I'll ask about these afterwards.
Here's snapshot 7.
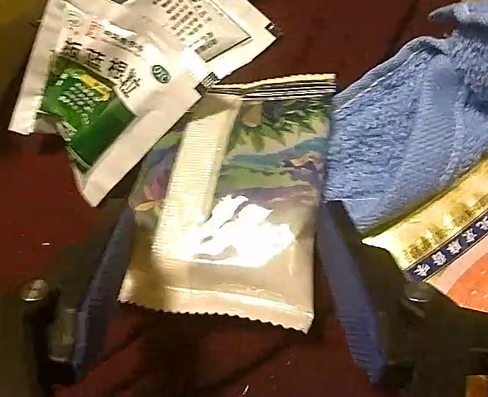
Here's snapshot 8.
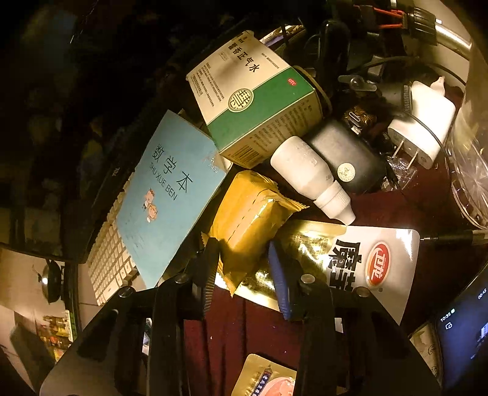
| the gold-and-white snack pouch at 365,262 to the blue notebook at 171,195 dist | 163 mm. |
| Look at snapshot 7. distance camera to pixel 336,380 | 109 mm. |
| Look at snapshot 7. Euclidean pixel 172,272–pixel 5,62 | 150 mm. |
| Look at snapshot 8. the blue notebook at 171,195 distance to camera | 166 mm. |
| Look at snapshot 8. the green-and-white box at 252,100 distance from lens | 100 mm. |
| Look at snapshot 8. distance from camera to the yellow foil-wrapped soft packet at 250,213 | 109 mm. |
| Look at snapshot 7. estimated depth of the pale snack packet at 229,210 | 121 mm. |
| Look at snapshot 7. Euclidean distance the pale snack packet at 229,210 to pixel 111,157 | 49 mm. |
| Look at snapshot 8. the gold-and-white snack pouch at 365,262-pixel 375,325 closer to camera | Pixel 375,325. |
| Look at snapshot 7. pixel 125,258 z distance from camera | 103 mm. |
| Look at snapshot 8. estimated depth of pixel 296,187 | 105 mm. |
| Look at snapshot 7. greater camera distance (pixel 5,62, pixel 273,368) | Pixel 5,62. |
